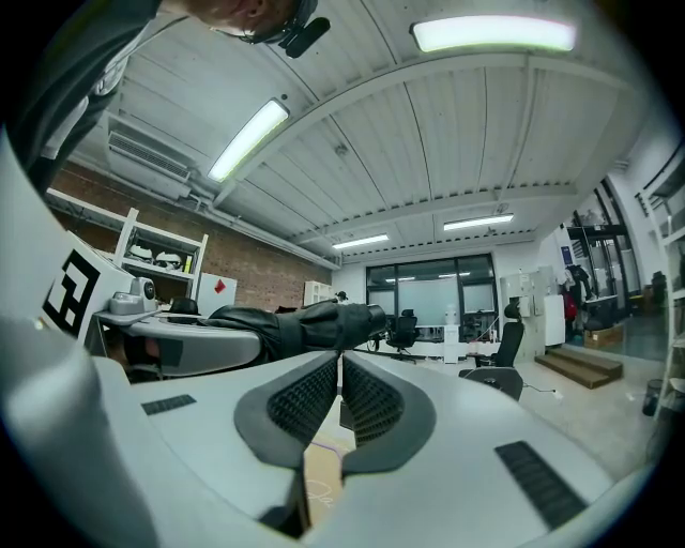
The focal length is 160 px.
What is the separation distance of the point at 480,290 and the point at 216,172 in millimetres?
5606

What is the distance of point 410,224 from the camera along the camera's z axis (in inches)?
125.28

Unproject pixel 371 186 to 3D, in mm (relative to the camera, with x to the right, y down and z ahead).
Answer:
(468, -1266, 2218)

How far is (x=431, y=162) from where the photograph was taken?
1647 millimetres

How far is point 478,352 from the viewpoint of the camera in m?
2.86

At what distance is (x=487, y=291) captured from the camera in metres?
3.31

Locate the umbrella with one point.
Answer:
(305, 324)

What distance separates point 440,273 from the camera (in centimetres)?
402.5

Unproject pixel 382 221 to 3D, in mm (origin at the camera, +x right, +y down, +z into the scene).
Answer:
(745, -904, 2738)

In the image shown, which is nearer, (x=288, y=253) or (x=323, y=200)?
(x=323, y=200)

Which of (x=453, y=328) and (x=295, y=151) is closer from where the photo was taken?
(x=295, y=151)

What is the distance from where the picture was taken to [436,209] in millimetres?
2275

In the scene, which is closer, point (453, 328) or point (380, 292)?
point (453, 328)

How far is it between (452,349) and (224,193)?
5239 millimetres

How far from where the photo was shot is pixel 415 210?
245.1 centimetres

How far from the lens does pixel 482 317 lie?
3251 mm

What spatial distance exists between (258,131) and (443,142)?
6.222 ft

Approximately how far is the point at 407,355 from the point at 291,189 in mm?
4322
